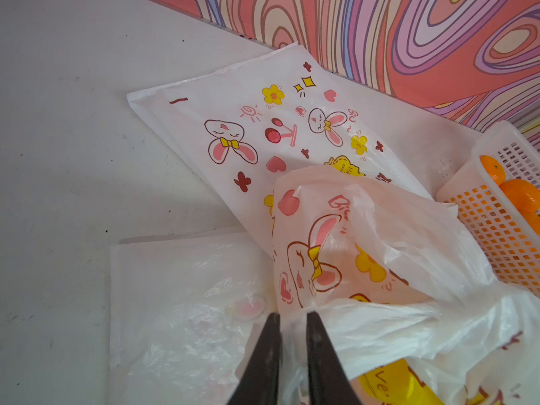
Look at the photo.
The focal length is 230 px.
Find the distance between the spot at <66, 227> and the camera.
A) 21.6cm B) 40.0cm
A

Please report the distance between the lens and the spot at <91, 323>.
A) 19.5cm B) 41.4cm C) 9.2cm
A

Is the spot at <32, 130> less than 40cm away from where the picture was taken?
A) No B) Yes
B

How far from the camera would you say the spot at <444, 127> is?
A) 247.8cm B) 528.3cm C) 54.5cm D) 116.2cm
C

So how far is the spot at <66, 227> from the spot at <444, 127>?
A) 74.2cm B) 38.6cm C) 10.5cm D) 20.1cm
A

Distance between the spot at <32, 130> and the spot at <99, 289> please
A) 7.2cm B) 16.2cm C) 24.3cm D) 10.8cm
B

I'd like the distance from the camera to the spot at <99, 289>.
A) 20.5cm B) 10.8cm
A

